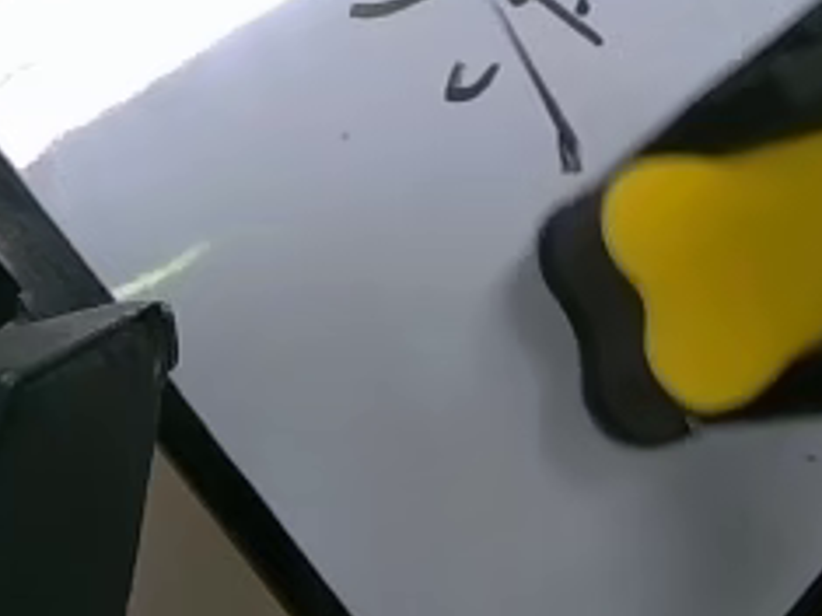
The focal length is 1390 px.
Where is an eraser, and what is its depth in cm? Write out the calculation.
Pixel: (799, 246)
Opposite edges: (756, 143), (818, 402)
Span in the image = √((818 − 756)² + (402 − 143)²) = 266 px
Physical span ≈ 3.3 cm
Depth = focal length × physical span ÷ span in the image = 1390 × 3.3 ÷ 266 = 17.2 cm
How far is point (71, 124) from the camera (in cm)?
15.2
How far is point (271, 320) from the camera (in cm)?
16.0
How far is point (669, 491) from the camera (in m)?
0.18
